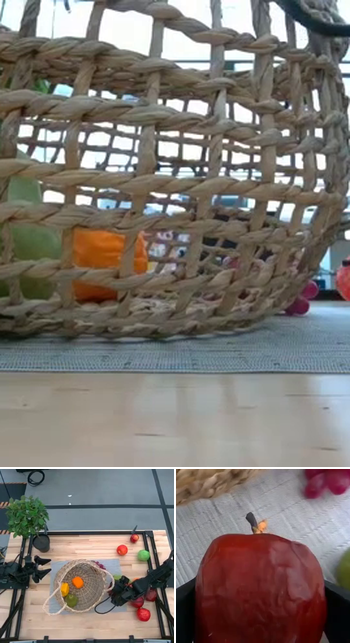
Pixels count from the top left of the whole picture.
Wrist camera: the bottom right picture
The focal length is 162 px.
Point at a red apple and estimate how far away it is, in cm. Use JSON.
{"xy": [259, 588], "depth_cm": 6.9}
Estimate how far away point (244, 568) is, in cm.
7.1
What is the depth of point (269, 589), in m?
0.069
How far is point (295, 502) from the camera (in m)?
0.155
